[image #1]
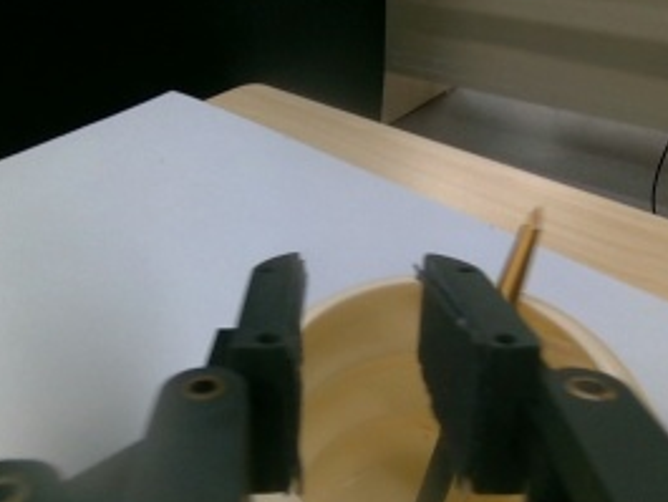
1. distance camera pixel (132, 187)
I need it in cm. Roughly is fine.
42
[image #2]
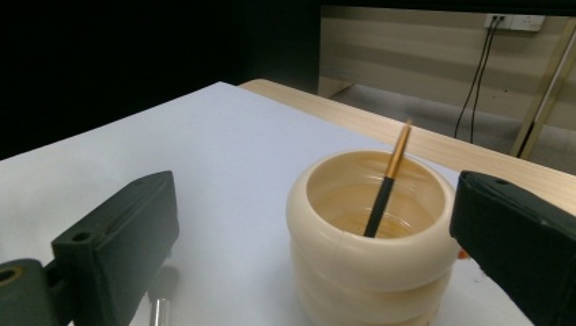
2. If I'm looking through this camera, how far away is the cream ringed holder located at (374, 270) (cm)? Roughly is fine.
14
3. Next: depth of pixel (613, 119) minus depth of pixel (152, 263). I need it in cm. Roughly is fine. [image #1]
100
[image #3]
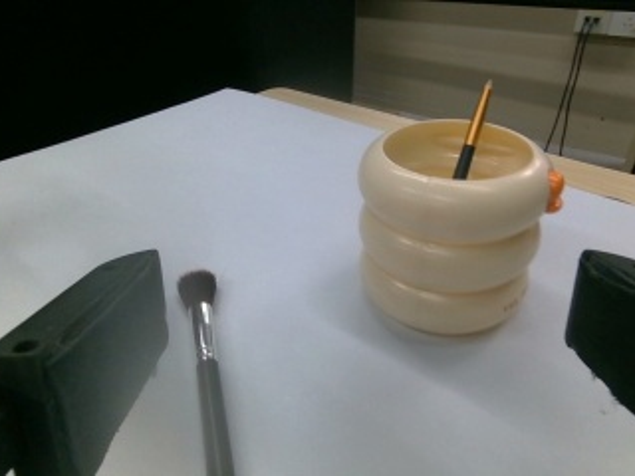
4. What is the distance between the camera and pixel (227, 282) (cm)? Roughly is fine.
30
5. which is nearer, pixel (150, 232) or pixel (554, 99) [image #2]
pixel (150, 232)
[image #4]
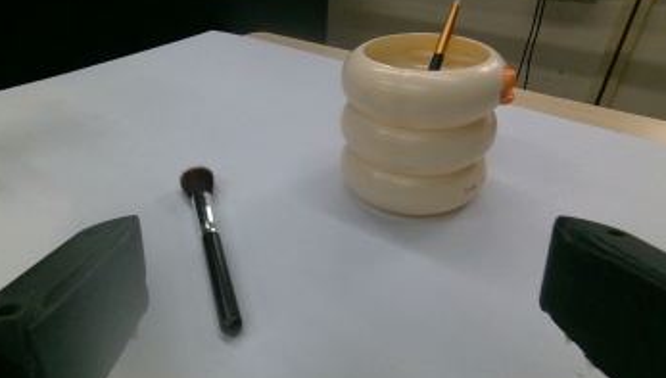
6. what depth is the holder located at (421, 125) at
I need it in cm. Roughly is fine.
24
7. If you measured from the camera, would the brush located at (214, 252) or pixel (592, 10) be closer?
brush located at (214, 252)
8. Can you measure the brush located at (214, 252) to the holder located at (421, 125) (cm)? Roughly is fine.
14
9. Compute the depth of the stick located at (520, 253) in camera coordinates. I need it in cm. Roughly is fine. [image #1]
14
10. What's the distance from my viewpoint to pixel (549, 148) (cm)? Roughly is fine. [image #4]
36
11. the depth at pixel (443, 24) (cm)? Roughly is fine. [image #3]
145
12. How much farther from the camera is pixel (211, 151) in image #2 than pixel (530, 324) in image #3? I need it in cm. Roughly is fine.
16
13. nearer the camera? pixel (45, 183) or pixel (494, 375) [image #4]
pixel (494, 375)
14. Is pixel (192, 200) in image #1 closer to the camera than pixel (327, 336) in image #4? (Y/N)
N.
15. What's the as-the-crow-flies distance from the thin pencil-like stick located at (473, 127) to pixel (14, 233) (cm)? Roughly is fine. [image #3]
37
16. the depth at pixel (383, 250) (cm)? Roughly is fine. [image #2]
14
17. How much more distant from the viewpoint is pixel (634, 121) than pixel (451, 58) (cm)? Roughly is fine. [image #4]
15
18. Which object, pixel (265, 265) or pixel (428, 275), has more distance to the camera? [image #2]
pixel (265, 265)
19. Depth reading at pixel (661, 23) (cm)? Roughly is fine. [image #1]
118
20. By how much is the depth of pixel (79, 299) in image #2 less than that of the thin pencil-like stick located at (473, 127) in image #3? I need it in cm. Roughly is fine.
19
